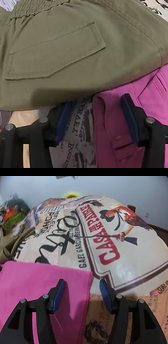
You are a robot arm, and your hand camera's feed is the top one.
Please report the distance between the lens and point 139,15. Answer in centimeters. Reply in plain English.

Point 139,15 appears at a camera distance of 10.5 centimeters.

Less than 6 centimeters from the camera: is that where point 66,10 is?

No.

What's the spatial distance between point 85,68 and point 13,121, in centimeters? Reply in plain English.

The estimated distance from point 13,121 to point 85,68 is 10.8 centimeters.

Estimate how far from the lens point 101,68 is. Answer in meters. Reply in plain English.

In camera coordinates, point 101,68 has a depth of 0.103 meters.

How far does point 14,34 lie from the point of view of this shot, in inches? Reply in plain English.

The depth of point 14,34 is 5.8 inches.

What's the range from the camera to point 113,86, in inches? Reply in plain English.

Point 113,86 has a depth from the camera of 4.2 inches.

